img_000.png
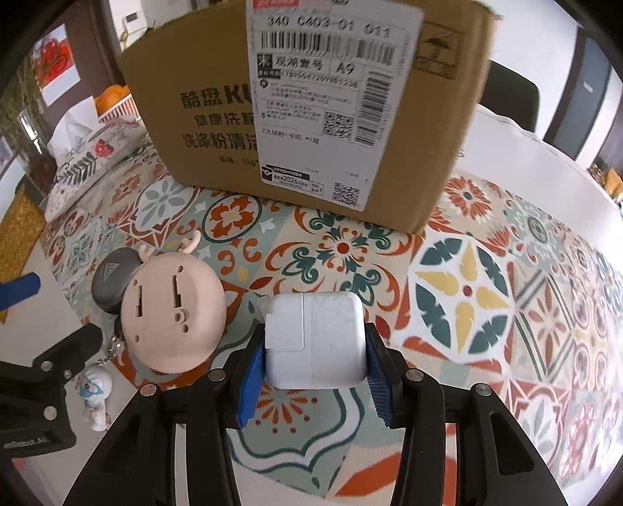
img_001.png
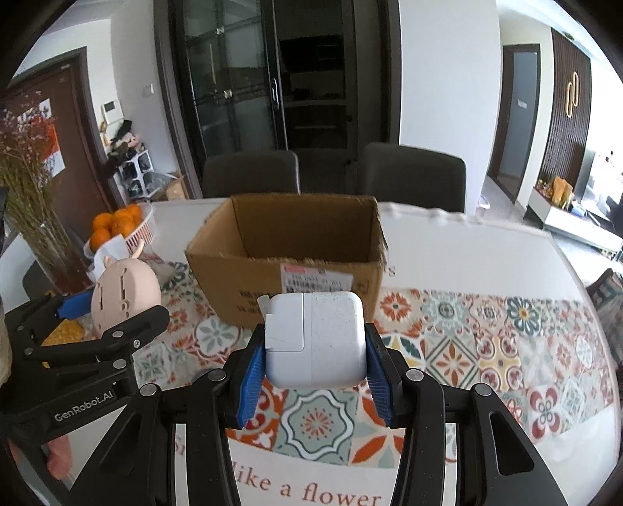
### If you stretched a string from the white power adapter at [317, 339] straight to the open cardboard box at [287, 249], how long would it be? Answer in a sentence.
The open cardboard box at [287, 249] lies at a distance from the white power adapter at [317, 339] of about 0.335 m.

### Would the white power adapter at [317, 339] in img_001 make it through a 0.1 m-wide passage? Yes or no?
Yes

